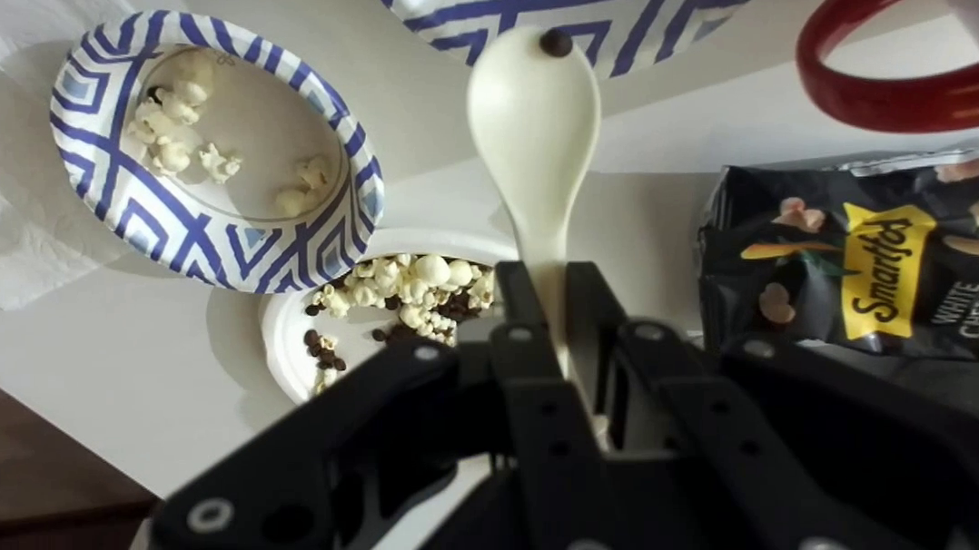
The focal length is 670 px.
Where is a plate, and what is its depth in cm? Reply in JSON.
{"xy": [205, 226], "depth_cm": 35.3}
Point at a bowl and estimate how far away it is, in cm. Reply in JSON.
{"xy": [286, 321], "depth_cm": 39.9}
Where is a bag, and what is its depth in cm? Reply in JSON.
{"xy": [855, 249], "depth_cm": 27.4}
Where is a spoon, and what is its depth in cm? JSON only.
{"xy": [532, 90], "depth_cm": 17.3}
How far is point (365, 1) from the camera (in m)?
0.272
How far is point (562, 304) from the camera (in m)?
0.164
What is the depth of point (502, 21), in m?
0.244
